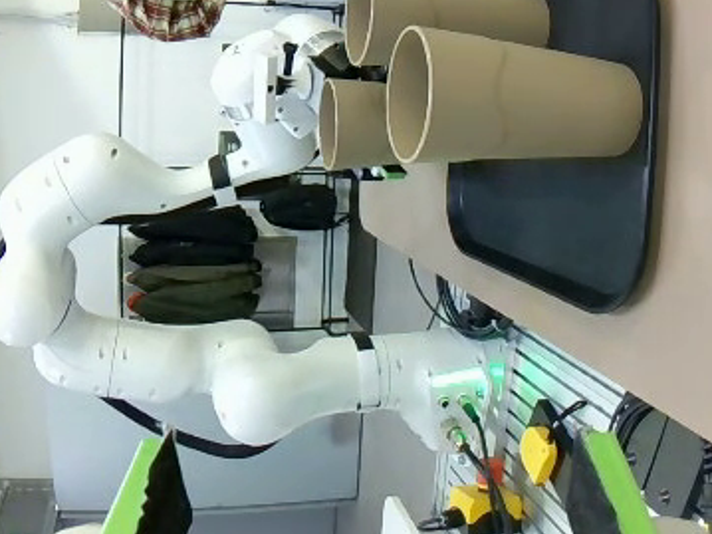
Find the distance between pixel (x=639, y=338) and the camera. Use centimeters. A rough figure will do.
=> 47 centimeters.
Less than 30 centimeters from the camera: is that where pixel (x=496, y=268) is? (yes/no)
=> No.
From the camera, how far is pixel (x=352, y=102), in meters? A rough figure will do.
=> 0.63 meters.
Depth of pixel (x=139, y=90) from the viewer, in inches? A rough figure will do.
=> 160 inches.
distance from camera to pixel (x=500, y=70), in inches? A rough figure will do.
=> 16 inches.
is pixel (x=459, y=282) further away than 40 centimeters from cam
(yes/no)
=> Yes.
